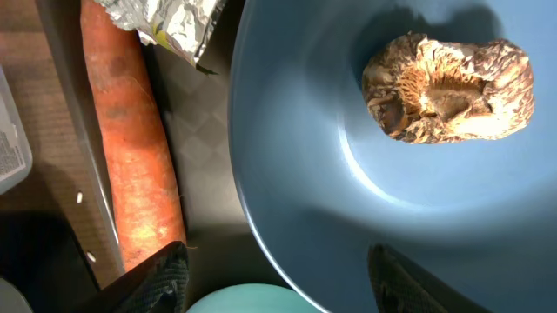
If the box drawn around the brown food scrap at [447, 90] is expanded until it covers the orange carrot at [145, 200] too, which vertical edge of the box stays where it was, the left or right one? right
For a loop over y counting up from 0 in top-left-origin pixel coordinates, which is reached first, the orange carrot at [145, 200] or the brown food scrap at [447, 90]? the brown food scrap
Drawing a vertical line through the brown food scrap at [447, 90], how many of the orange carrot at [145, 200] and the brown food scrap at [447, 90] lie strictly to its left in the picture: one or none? one
